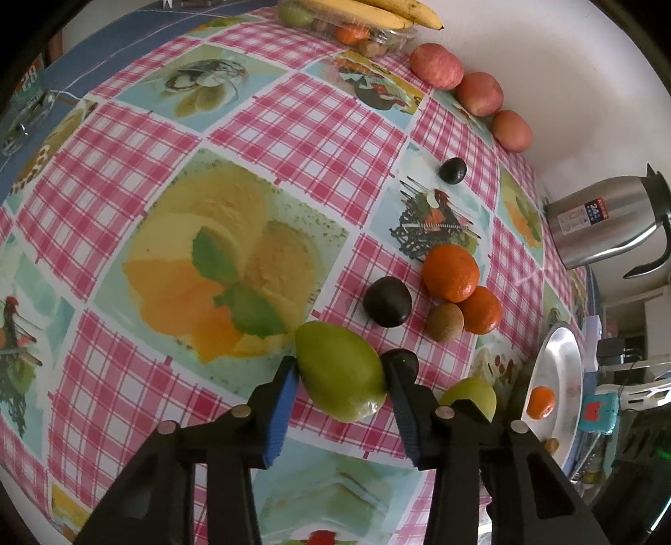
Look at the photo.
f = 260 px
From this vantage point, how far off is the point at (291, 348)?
around 132 millimetres
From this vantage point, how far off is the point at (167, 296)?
around 111 millimetres
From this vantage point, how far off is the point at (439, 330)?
around 152 millimetres
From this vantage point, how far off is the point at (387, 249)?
around 167 millimetres
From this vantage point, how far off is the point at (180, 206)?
around 120 millimetres
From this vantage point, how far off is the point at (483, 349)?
around 190 millimetres
